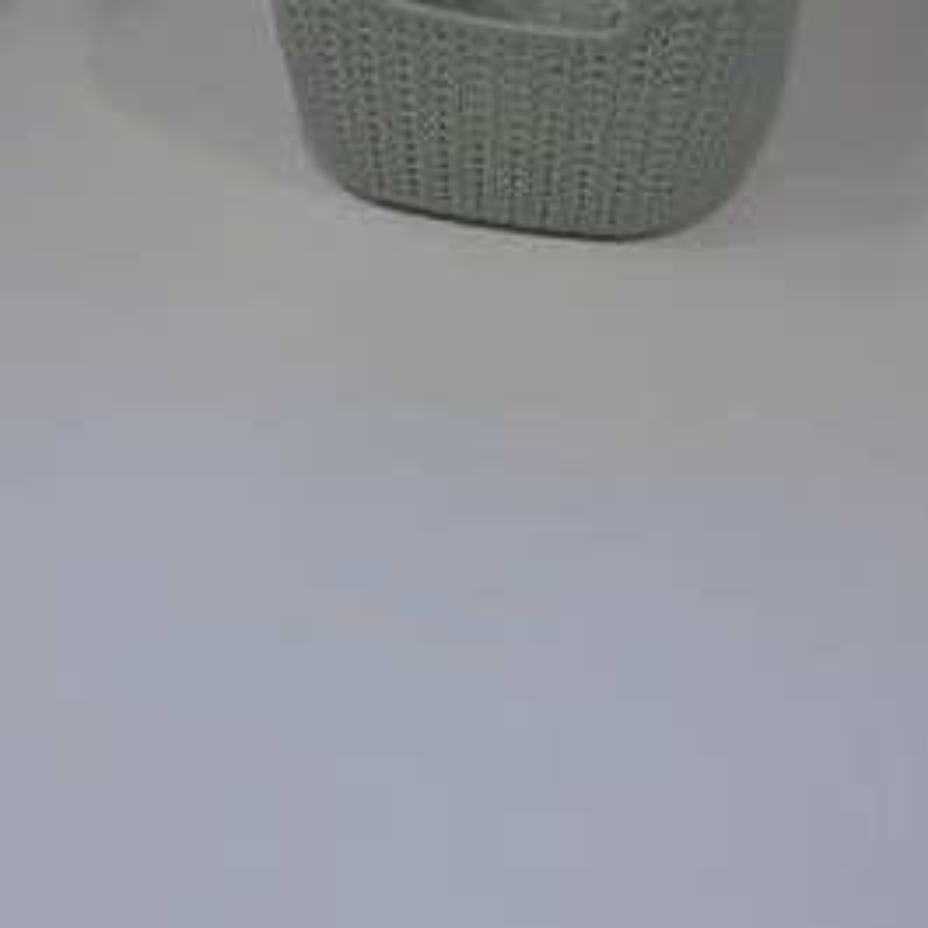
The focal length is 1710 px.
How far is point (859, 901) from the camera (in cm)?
38.3
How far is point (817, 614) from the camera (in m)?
0.434
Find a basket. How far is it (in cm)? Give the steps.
Position in the image: (485, 64)
Edge pixels: (288, 63), (782, 63)
Size in pixels = 782 − 288 = 494 px
Real size ≈ 14.0 cm
Distance from the camera = focal length × real size / size in pixels = 1710 × 14.0 / 494 = 48.5 cm
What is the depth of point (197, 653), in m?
0.415
